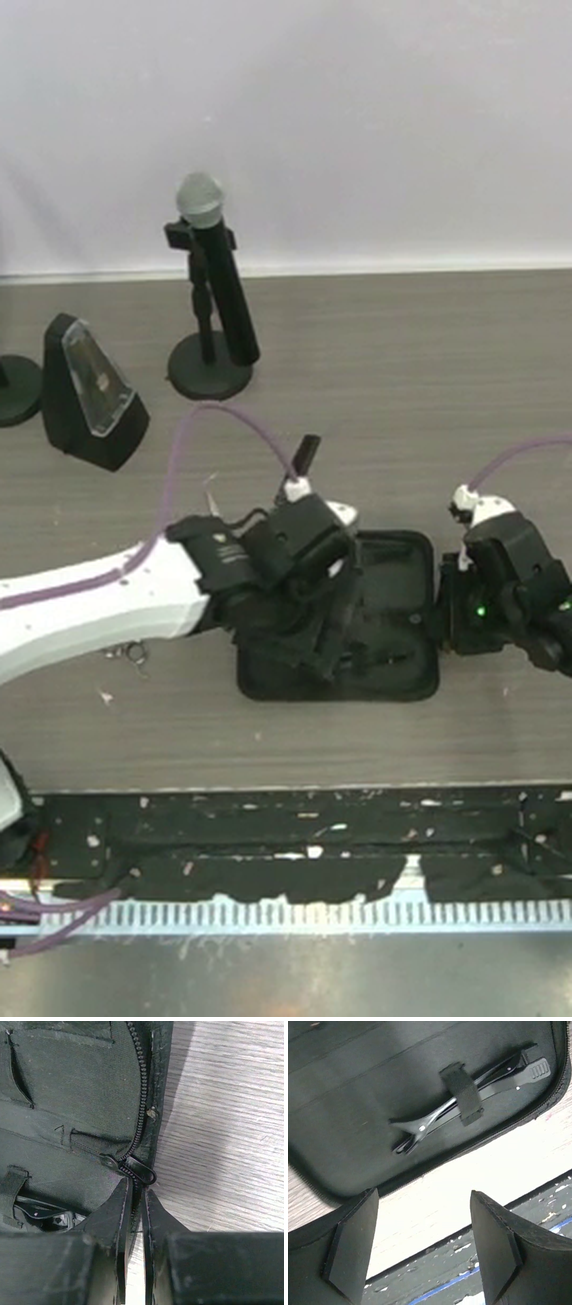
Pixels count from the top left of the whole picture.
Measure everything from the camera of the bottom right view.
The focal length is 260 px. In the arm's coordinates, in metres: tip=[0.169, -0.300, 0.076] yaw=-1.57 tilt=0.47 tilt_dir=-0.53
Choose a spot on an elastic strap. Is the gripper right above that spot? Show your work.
Elastic strap: at (462, 1092)
Going straight down, the gripper lands at: (404, 1154)
Error right in the picture ≈ 0.042 m
Error up in the picture ≈ 0.047 m
Picture right, in the arm's axes = (cos(yaw), sin(yaw)) = (cos(-1.57), sin(-1.57)) = (0.001, -1.000)
Picture up, in the arm's axes = (-sin(yaw), cos(yaw)) = (1.000, 0.001)
Move = error right * picture right + error up * picture up = 0.042 * (0.001, -1.000) + 0.047 * (1.000, 0.001) = (0.047, -0.042) m
Goal = tip + move = (0.169, -0.300) + (0.047, -0.042) = (0.216, -0.342) m
Distance to move = sqrt(0.047^2 + (-0.042)^2) = 0.063 m
Lined up (within 0.02 m)? 0.063 >= 0.02, so no
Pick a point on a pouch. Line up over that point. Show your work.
Pouch: at (324, 1092)
Going straight down, the gripper lands at: (404, 1154)
Error right in the picture ≈ -0.050 m
Error up in the picture ≈ 0.050 m
Picture right, in the arm's axes = (cos(yaw), sin(yaw)) = (cos(-1.57), sin(-1.57)) = (0.001, -1.000)
Picture up, in the arm's axes = (-sin(yaw), cos(yaw)) = (1.000, 0.001)
Move = error right * picture right + error up * picture up = -0.050 * (0.001, -1.000) + 0.050 * (1.000, 0.001) = (0.050, 0.050) m
Goal = tip + move = (0.169, -0.300) + (0.050, 0.050) = (0.219, -0.250) m
Distance to move = sqrt(0.050^2 + 0.050^2) = 0.071 m
Lined up to begin with (within 0.02 m)? 0.071 >= 0.02, so no
